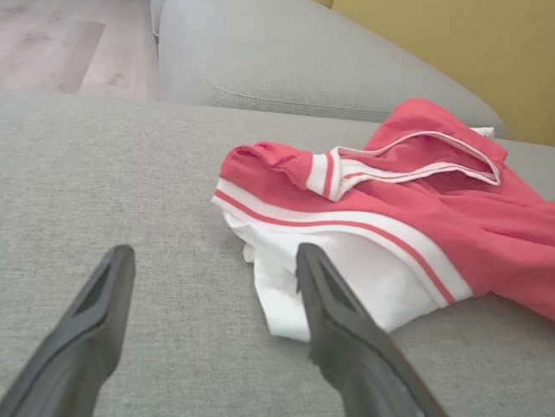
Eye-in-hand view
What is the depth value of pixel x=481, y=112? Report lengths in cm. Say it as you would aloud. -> seventy-six centimetres
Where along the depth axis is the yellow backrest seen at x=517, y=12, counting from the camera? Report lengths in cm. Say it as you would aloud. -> eighty-three centimetres
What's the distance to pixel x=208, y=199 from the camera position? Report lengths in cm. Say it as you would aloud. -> twenty-five centimetres
